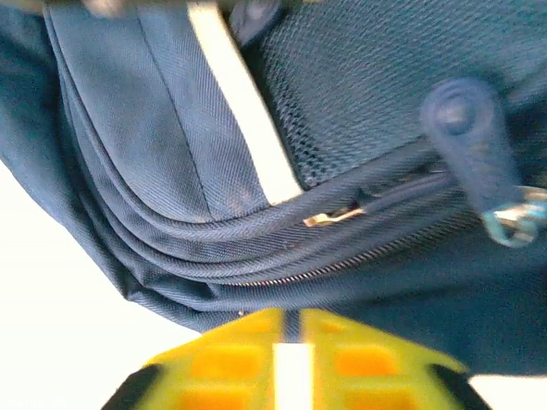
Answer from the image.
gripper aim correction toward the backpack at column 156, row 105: 4.5 cm left, 4.5 cm up
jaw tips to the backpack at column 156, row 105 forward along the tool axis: 5.2 cm
